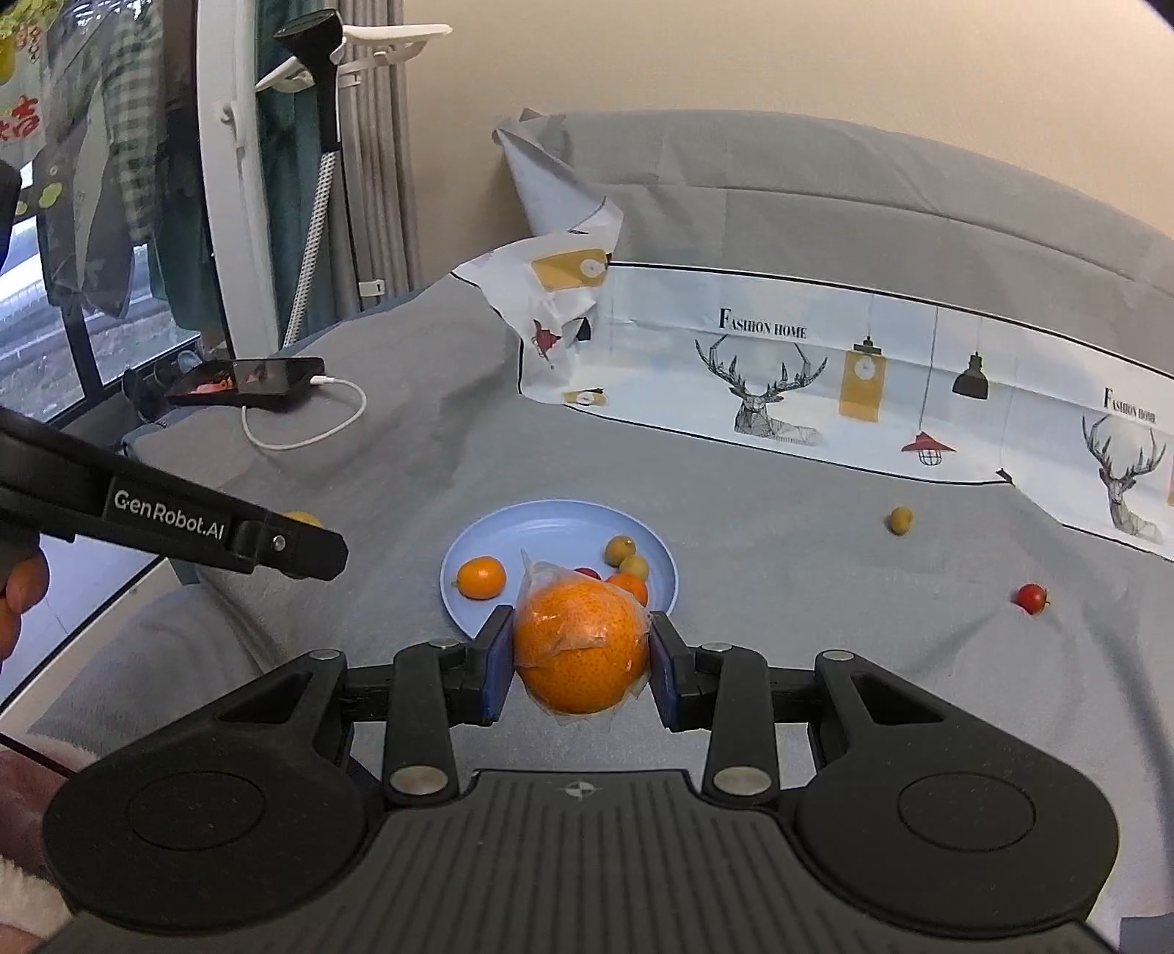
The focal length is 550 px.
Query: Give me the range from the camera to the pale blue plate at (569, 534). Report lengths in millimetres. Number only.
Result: 508
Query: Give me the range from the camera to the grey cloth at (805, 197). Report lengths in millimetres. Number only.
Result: 620
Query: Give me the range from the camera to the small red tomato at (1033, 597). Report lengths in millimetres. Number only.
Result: 399
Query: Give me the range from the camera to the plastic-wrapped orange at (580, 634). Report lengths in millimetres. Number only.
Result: 114
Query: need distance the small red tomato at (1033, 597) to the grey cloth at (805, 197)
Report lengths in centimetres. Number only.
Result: 56.6
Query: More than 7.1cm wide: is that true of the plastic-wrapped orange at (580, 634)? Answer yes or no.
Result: no
